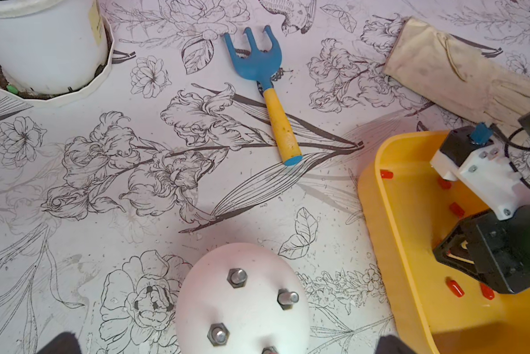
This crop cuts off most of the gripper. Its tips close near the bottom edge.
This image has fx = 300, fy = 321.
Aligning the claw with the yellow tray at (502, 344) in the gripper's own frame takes 31 centimeters to the right and 22 centimeters down.
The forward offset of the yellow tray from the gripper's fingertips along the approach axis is 16 centimeters.
